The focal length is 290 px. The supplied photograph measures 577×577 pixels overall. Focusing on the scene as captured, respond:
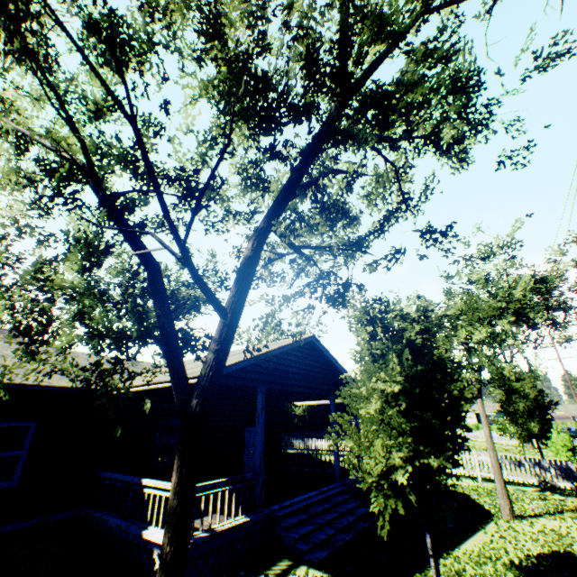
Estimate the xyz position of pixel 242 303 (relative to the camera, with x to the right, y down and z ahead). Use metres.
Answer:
(-0.44, 0.14, 2.75)

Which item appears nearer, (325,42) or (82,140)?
(82,140)

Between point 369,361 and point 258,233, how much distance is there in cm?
534

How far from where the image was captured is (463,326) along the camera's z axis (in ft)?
46.9

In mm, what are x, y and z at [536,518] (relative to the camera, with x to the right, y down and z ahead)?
(9067, 8409, 10531)

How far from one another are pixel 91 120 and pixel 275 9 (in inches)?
86.0

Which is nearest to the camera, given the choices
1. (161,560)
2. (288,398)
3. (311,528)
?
(161,560)

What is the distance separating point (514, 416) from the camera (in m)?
17.4

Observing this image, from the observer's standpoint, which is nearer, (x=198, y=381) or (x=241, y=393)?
(x=198, y=381)

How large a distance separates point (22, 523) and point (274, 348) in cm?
821

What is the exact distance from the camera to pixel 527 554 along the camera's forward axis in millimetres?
7797

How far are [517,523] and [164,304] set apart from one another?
14.4 m

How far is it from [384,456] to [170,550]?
5326mm

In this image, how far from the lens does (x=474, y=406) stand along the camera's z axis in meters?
74.1

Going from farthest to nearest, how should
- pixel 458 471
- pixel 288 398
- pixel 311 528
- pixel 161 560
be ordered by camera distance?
pixel 458 471 → pixel 288 398 → pixel 311 528 → pixel 161 560

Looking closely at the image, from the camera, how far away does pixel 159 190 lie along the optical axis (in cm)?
208

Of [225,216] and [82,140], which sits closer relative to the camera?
[82,140]

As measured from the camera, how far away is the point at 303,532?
8141 millimetres

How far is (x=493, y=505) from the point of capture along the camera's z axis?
12266mm

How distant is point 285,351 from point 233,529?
549cm

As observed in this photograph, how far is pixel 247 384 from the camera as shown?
9.12 meters

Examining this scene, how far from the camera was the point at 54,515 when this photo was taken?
839 cm

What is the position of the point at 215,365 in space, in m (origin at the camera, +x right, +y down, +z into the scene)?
(-0.66, 0.69, 2.58)
